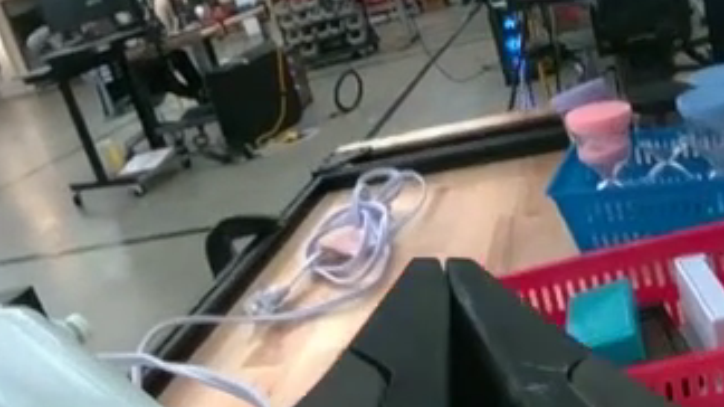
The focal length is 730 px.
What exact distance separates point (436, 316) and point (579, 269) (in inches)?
13.18

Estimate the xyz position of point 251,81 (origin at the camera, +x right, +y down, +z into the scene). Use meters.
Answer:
(-0.649, -0.720, 4.248)

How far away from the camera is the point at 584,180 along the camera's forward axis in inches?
20.10

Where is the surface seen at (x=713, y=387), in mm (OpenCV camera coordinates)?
(150, 78, 307)

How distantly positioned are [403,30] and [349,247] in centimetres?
478.6

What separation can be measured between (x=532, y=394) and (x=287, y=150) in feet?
13.656

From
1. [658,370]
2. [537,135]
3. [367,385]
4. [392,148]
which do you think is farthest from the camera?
[392,148]

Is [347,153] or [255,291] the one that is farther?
[347,153]

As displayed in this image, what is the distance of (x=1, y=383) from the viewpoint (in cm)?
28.2

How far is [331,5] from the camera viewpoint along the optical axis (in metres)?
5.015

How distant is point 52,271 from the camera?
3.476m

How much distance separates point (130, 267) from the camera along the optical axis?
10.623ft

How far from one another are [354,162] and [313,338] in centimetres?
35.1

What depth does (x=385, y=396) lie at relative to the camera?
0.217ft

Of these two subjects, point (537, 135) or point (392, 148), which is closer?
point (537, 135)

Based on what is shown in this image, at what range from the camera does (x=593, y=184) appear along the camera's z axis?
50.1 cm

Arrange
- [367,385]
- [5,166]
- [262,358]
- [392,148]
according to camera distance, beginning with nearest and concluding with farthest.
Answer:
[367,385], [262,358], [392,148], [5,166]

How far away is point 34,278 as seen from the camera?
344.5 cm

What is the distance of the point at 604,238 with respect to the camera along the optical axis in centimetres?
48.5

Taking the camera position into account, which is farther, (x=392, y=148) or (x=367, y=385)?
(x=392, y=148)

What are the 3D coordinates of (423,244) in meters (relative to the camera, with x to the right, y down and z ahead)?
(0.052, 0.034, 0.612)

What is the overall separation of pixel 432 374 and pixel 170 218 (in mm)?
3772

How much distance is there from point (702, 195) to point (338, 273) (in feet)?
0.933
